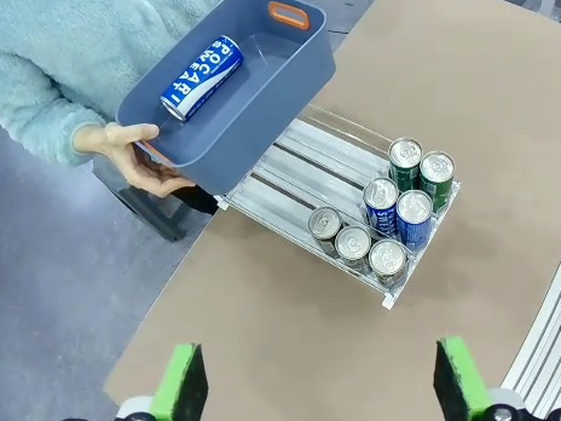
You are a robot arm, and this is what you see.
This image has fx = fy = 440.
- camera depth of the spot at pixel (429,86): 0.81 metres
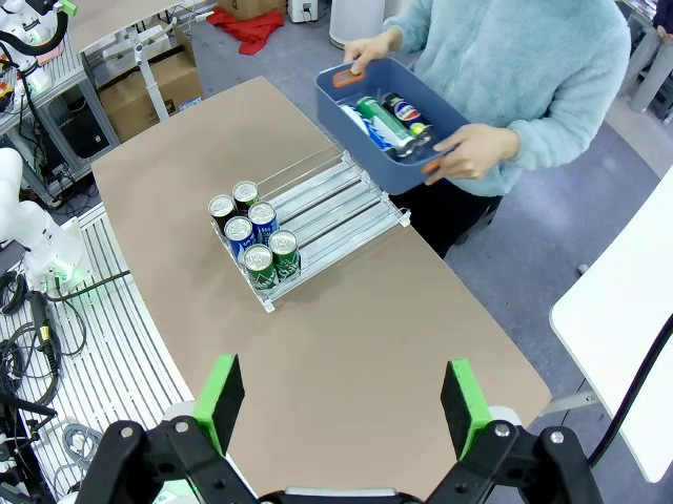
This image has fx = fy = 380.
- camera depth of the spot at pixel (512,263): 1.85 metres
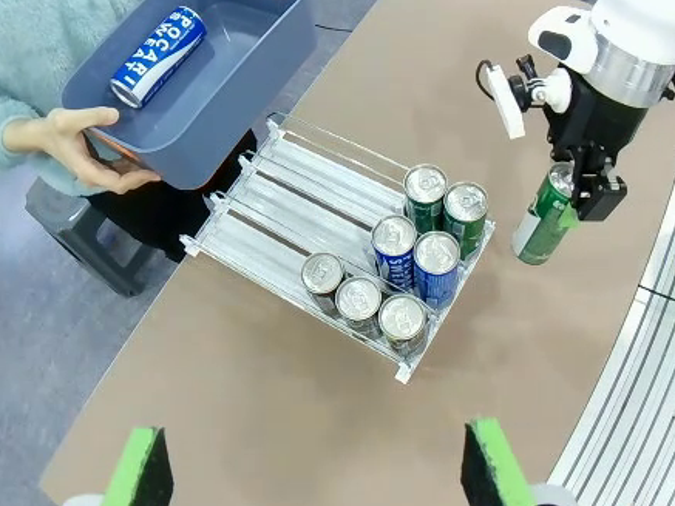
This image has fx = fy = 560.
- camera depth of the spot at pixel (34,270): 1.91 metres
